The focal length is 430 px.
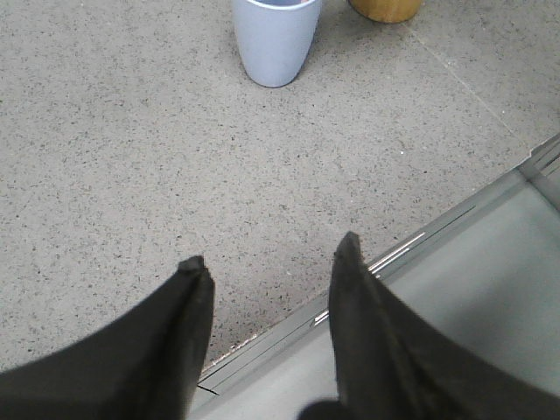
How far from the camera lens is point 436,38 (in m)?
0.464

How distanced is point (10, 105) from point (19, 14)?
11.7 centimetres

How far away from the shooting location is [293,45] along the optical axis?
0.359 meters

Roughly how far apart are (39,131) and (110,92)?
0.070 metres

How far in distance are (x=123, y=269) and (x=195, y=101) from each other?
6.61 inches

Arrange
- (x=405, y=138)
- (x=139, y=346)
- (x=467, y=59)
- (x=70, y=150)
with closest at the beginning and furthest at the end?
(x=139, y=346) < (x=70, y=150) < (x=405, y=138) < (x=467, y=59)

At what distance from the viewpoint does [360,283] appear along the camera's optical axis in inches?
4.15

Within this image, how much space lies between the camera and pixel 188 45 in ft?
1.434

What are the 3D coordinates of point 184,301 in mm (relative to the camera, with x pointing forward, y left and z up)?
(93, 21, -24)

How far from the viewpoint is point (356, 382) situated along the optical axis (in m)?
0.097

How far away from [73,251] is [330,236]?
0.663ft

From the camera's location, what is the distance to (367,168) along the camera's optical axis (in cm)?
38.6

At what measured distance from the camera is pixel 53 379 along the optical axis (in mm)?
63

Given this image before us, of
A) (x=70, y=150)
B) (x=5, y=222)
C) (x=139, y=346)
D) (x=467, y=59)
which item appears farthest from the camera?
(x=467, y=59)

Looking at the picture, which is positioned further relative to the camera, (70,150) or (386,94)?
(386,94)

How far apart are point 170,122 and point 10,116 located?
5.49 inches

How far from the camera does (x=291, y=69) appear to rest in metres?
0.397

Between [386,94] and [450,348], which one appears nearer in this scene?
[450,348]

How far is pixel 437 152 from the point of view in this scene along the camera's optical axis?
0.398 m

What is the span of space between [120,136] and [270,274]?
0.182 m

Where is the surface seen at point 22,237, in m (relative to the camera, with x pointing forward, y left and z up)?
(0.337, 0.201, -0.037)

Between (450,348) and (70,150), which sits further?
(70,150)

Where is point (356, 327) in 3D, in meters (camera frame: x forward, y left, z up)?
(0.101, -0.018, -0.032)
